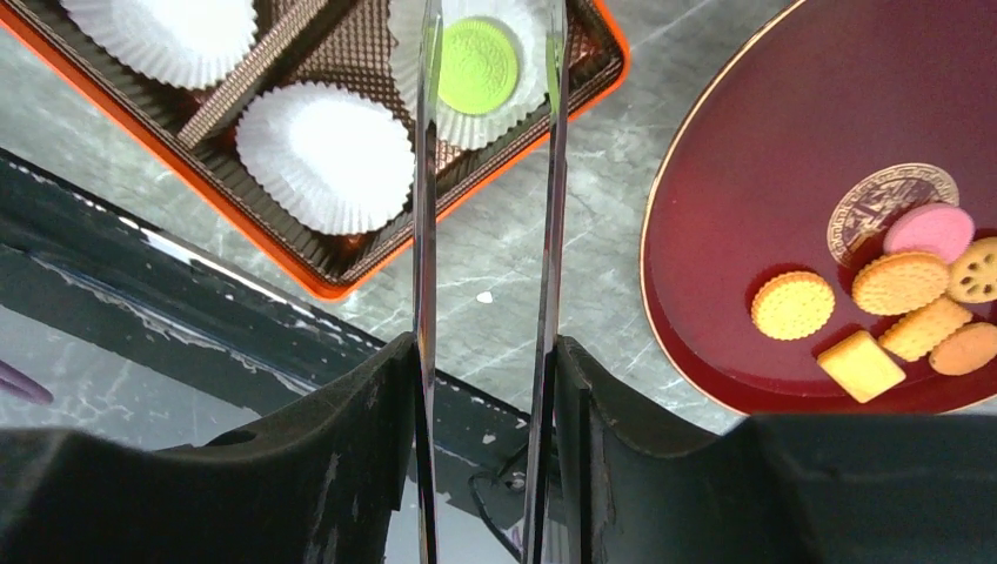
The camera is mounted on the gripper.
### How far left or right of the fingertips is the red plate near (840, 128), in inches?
My estimate is 7.3 in to the right.

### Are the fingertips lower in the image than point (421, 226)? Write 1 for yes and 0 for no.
1.

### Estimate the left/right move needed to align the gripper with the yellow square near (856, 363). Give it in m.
Approximately 0.242 m to the right.

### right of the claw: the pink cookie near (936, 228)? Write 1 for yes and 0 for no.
1

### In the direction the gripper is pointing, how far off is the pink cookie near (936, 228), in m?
Approx. 0.129 m.

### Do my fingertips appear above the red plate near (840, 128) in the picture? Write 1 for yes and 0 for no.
0.

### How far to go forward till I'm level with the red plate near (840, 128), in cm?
Roughly 15.7 cm.

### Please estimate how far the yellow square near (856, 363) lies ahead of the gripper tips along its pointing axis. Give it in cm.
9.7 cm in the pointing direction.

